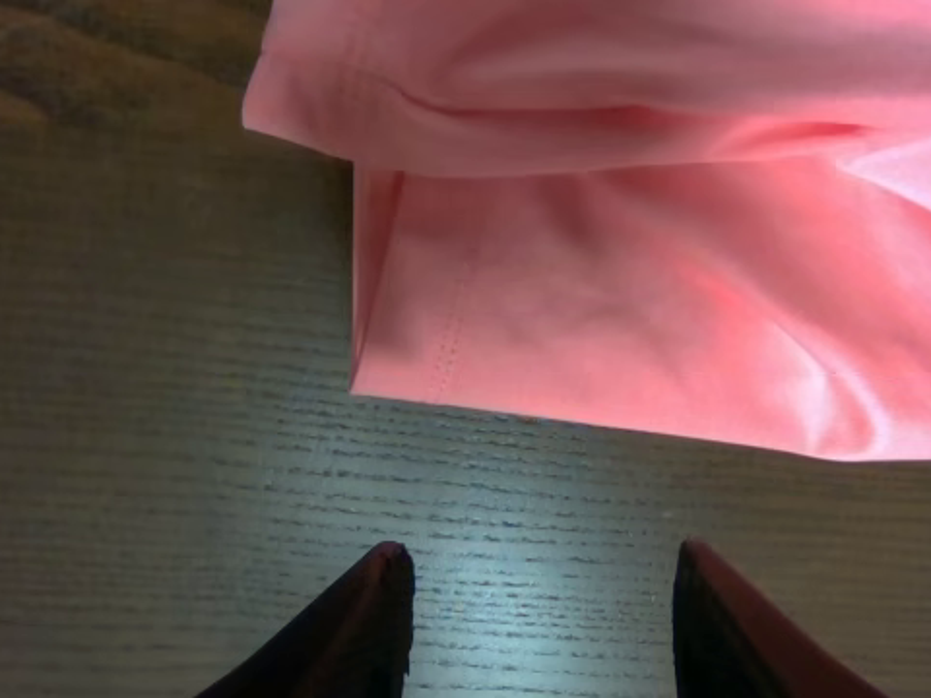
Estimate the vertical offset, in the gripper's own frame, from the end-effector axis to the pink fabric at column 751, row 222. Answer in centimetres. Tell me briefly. The gripper should go 3.4 cm up.
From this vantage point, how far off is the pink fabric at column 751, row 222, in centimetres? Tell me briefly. It's about 14.9 cm away.
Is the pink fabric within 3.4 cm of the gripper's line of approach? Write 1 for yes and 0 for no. 0
